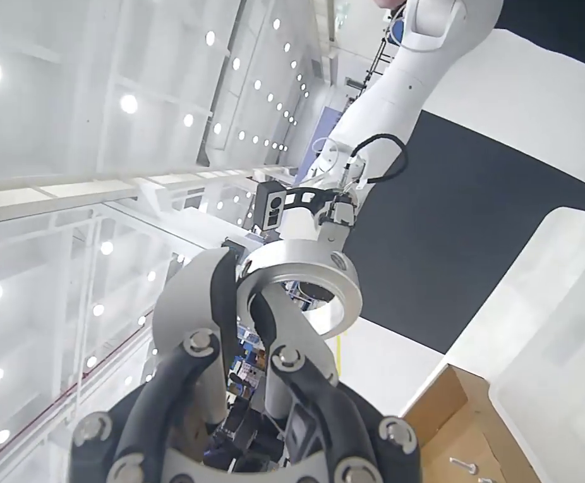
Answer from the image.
Which one is less deep in the scene, the spot at (462, 321) or the spot at (476, 38)? Answer in a sentence.
=> Pretty sure it's the spot at (476, 38).
Calculate the distance from the spot at (111, 296) to the spot at (476, 38). Tell me briefly.
=> Close to 25.6 feet.
What's the depth of the spot at (131, 278) in this frame? Tell me briefly.
=> Estimated at 23.2 feet.
What's the depth of the spot at (102, 342) in this frame? Answer in a sentence.
=> The camera is 21.7 feet from the spot at (102, 342).
Is the spot at (383, 196) nearer than 1 foot to the camera or not? True or false?
=> false
Is the separation between the spot at (111, 296) and the camera under 10 feet? True or false?
=> false
What is the distance between the camera and the spot at (253, 454)? Tell me briefly.
=> Looks like 10.3 feet.
